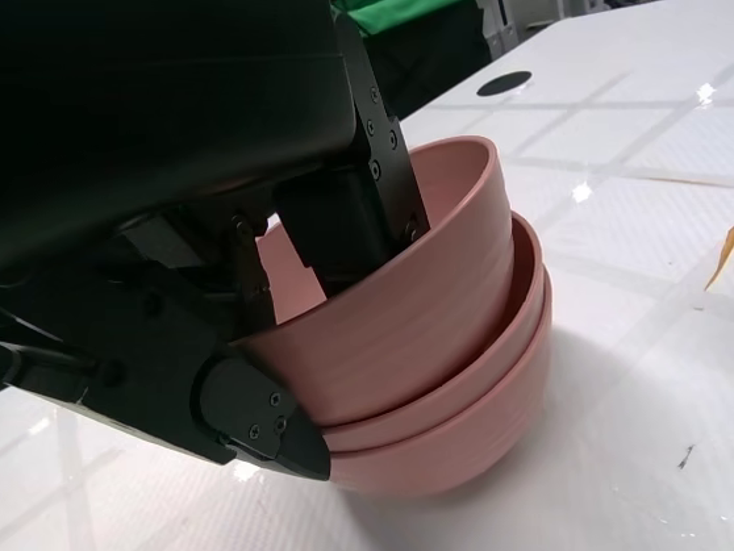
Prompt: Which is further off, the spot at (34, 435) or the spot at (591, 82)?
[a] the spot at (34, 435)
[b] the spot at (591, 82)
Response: [b]

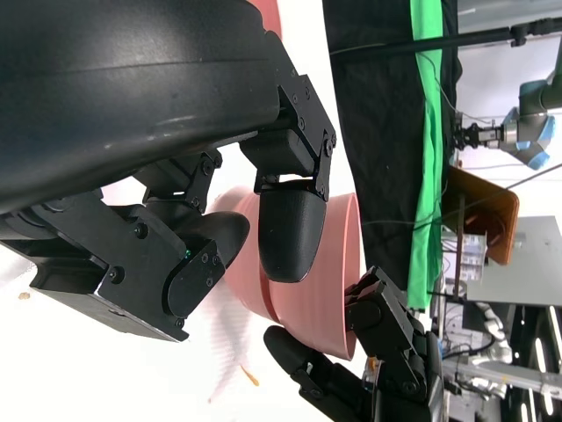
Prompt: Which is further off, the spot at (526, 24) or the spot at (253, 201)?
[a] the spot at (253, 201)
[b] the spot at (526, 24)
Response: [b]

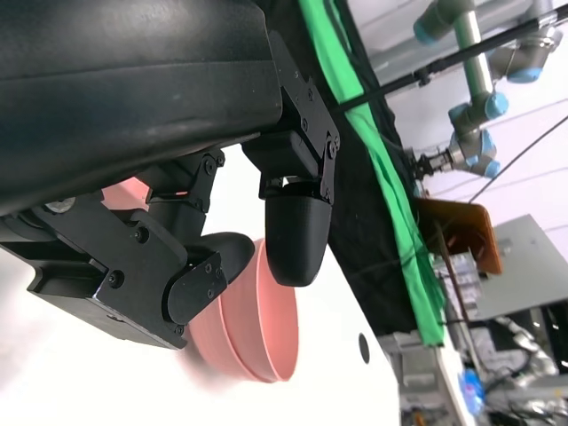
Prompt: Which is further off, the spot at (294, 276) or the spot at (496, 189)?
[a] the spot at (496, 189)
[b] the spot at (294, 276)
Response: [a]

